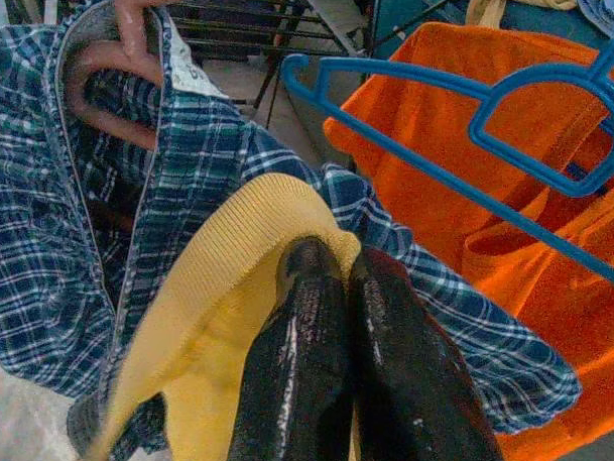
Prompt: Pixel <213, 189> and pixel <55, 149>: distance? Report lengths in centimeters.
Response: 9.5

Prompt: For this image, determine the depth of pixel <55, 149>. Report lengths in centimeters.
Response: 19.6

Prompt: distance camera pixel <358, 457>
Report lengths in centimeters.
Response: 6.7

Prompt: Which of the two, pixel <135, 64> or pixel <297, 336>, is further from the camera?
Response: pixel <135, 64>

